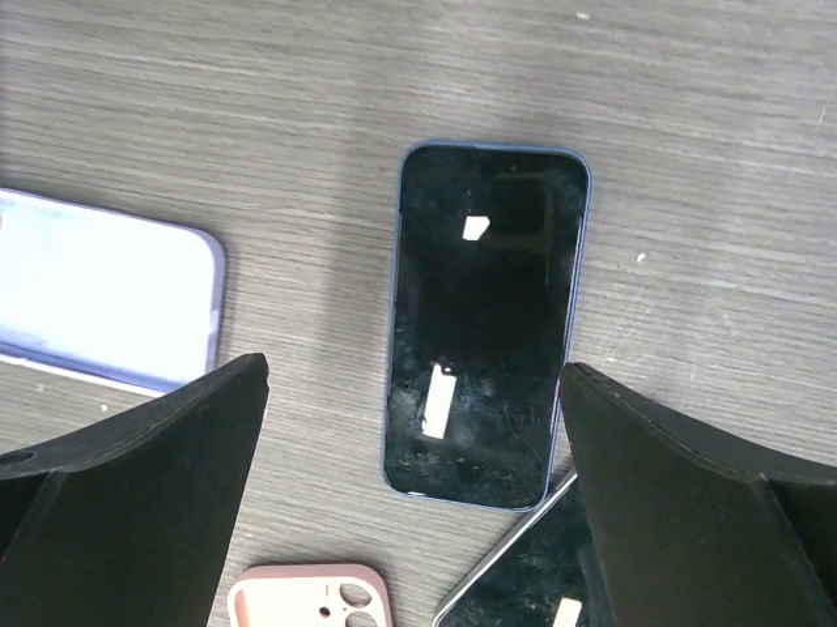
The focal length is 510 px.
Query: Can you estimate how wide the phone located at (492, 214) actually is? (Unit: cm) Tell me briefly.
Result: The width of the phone located at (492, 214) is 7.0 cm.
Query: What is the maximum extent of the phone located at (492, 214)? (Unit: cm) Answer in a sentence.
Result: At its longest, the phone located at (492, 214) measures roughly 14.4 cm.
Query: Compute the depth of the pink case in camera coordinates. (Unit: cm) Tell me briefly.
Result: The pink case sits 24.3 cm from the camera.
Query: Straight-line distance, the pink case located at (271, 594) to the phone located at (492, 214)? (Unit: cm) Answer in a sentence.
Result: A string stretched from the pink case located at (271, 594) to the phone located at (492, 214) would measure 20.4 cm.
